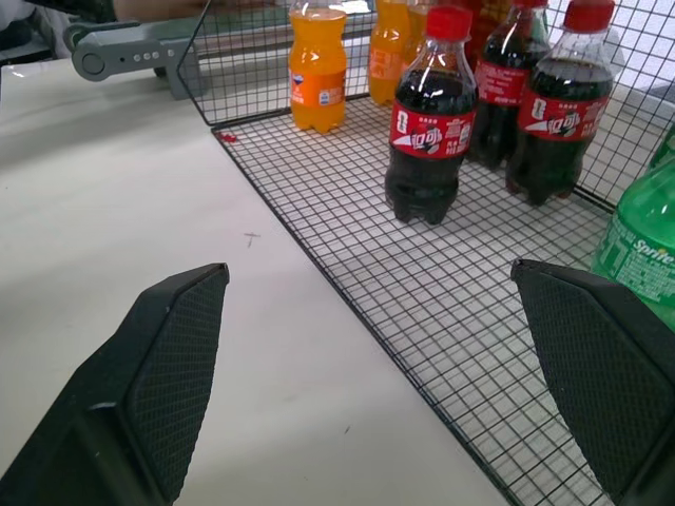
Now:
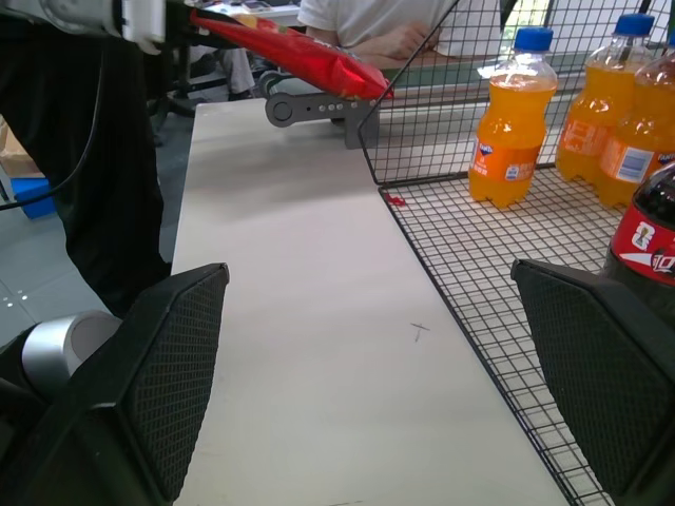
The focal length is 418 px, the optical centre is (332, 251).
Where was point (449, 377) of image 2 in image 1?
[282, 270]
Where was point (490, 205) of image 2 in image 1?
[314, 131]
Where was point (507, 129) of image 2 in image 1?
[313, 57]
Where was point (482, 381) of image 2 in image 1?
[310, 267]
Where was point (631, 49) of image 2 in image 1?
out of view
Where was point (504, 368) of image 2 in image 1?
[328, 254]
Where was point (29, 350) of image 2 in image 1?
out of view
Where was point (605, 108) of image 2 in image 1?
[396, 36]
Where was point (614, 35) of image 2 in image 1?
out of view
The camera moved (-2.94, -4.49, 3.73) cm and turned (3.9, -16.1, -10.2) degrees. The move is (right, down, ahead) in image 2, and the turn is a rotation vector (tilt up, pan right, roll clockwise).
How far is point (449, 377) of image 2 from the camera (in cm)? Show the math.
Same point in image 1: (282, 270)
Lens distortion: small
Corrected for the turn = (282, 270) rotated by (-3.9, 16.1, 10.2) degrees = (395, 300)
Disparity in y = 300 - 377 = -77 px
Pixels from centre = 300 - 251 = 49 px
Depth = (focal length × move down - pixels from centre × move ahead) / disparity = (418 × (-4.49) - 49 × 3.73) / (-77) = (-1876.82 - 182.77) / (-77) = -2059.59 / (-77) = 26.7 cm
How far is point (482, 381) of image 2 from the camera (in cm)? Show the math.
Same point in image 1: (310, 267)
Lens distortion: small
Corrected for the turn = (310, 267) rotated by (-3.9, 16.1, 10.2) degrees = (424, 303)
Disparity in y = 303 - 381 = -78 px
Pixels from centre = 303 - 251 = 52 px
Depth = (focal length × move down - pixels from centre × move ahead) / disparity = (418 × (-4.49) - 52 × 3.73) / (-78) = (-1876.82 - 193.96) / (-78) = -2070.78 / (-78) = 26.5 cm
